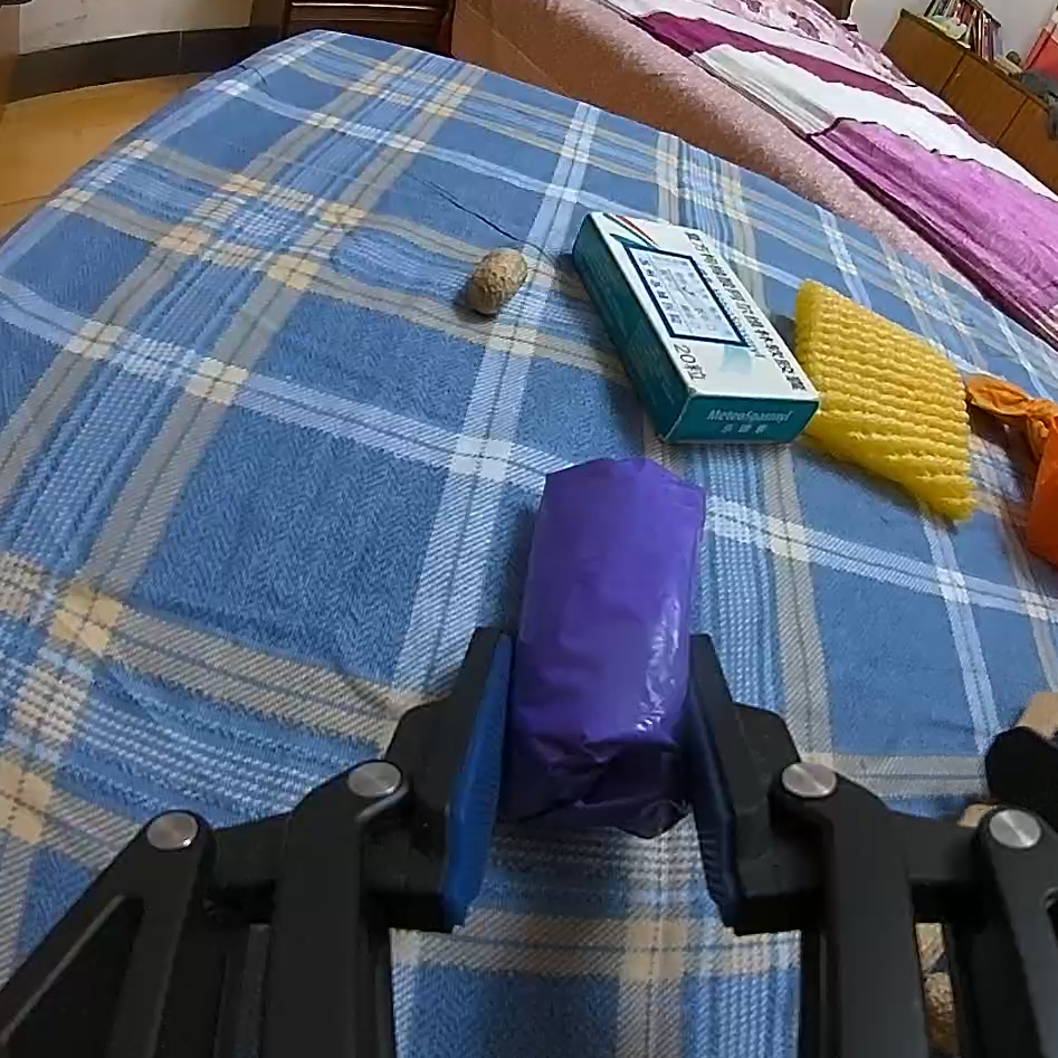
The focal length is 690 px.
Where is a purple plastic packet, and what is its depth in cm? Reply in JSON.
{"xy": [598, 692], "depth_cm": 10.1}
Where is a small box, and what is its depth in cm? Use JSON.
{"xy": [709, 369], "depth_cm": 18.4}
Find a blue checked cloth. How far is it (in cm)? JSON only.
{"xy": [189, 495], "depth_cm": 12.4}
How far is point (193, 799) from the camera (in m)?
0.090
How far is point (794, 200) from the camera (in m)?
0.370
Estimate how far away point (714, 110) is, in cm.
92.4
